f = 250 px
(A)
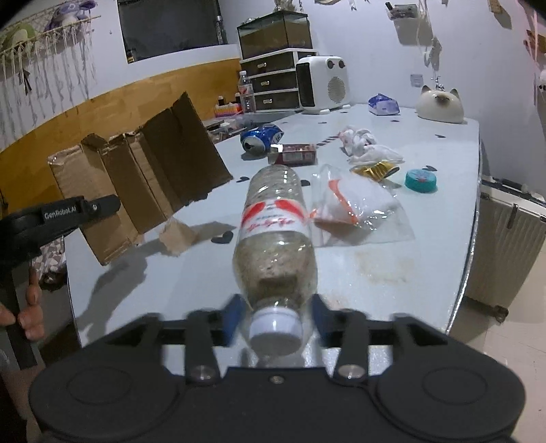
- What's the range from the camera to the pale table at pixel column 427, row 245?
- 22.4 centimetres.
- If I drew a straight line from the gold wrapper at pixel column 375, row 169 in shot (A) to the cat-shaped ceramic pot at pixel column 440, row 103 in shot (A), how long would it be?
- 56.7 centimetres.
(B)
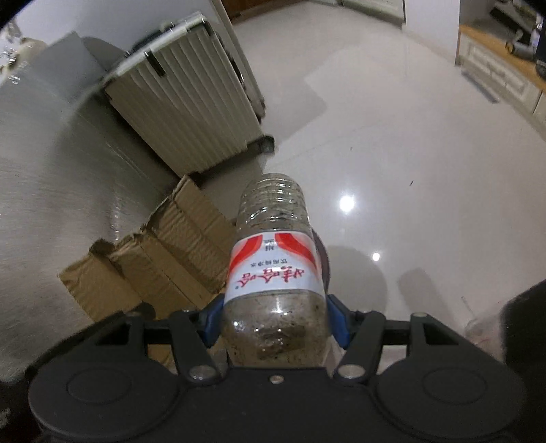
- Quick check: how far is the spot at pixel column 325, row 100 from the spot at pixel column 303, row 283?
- 100.8 centimetres.
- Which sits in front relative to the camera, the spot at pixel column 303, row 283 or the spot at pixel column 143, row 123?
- The spot at pixel column 303, row 283.
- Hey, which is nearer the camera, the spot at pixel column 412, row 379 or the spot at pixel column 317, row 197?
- The spot at pixel column 412, row 379.
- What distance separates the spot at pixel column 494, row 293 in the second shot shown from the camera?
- 48.5 centimetres.
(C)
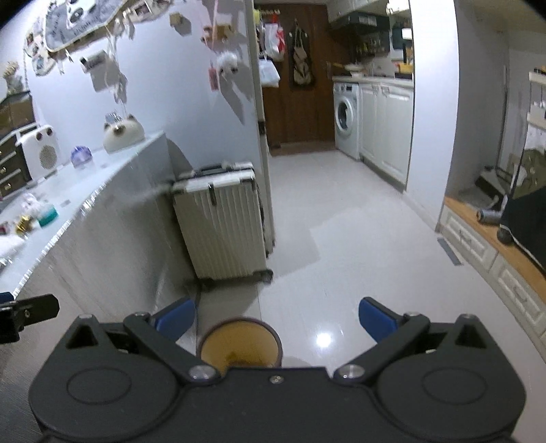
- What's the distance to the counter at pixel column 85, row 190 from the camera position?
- 44.3 centimetres.
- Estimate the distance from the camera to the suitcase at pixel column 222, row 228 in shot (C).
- 100.9 centimetres.
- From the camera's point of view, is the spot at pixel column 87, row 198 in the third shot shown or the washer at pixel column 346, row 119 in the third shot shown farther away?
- The washer at pixel column 346, row 119 in the third shot shown.
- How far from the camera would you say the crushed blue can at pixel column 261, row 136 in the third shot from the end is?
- 50.4 centimetres.
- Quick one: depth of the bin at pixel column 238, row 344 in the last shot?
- 78.3 centimetres.
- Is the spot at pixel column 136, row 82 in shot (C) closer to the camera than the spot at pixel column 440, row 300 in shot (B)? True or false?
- False.
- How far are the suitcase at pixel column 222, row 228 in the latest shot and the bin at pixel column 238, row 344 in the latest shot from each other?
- 46.2 centimetres.
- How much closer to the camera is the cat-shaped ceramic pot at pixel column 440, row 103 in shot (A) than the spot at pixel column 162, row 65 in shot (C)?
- 18.7 centimetres.
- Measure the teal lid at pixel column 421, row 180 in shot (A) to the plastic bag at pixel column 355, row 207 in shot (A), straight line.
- 14.1 centimetres.
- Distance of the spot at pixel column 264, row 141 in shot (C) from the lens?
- 109.9 centimetres.
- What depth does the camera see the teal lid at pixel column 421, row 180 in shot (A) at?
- 30.4 centimetres.
